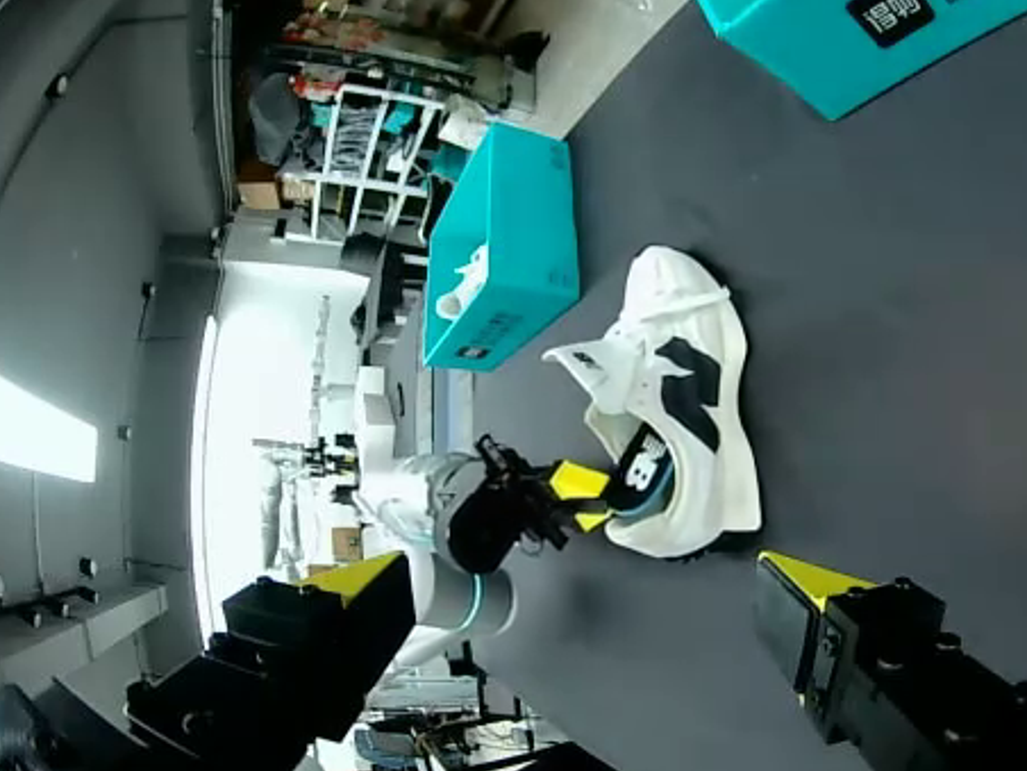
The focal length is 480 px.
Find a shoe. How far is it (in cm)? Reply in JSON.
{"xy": [664, 371], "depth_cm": 38.2}
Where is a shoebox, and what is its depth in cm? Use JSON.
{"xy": [512, 203], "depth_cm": 63.5}
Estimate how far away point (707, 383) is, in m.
0.39
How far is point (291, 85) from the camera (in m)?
2.34
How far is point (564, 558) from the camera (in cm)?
64.8
